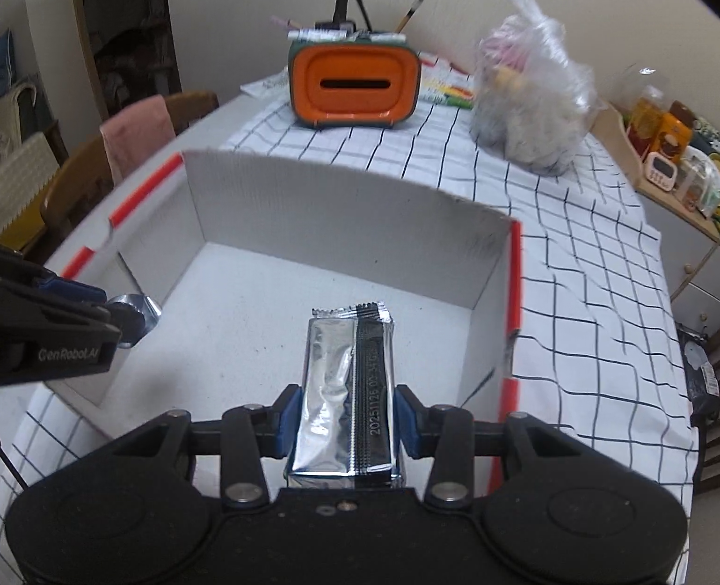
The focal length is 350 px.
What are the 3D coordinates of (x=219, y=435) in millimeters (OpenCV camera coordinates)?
(-39, 39, 84)

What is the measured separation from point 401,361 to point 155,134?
635mm

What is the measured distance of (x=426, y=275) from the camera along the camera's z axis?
0.927ft

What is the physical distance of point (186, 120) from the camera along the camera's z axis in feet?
1.976

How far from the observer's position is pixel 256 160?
0.249 meters

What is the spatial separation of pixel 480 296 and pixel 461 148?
0.976 ft

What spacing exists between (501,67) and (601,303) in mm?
339

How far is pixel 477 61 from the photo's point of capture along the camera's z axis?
42.4 centimetres

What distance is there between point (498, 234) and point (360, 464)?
18.3cm

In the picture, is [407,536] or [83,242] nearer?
[407,536]

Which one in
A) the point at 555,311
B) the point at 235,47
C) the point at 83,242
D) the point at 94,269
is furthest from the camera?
the point at 235,47

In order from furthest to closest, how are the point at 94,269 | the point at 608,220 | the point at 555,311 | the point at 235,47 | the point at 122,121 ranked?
the point at 235,47 → the point at 122,121 → the point at 608,220 → the point at 555,311 → the point at 94,269

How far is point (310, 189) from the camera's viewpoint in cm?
25.5

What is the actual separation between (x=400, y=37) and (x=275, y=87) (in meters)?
0.308

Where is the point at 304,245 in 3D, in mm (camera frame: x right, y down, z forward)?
(-48, -41, 299)

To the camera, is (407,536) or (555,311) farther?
(555,311)

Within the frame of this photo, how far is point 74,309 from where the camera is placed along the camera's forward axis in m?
0.096

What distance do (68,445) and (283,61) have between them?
97.5 cm

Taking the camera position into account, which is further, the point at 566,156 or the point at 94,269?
the point at 566,156

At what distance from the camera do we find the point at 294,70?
402mm

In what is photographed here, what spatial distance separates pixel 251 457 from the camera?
0.066 metres

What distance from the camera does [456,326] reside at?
0.285 meters

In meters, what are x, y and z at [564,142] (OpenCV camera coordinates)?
(0.303, -0.226, 0.418)
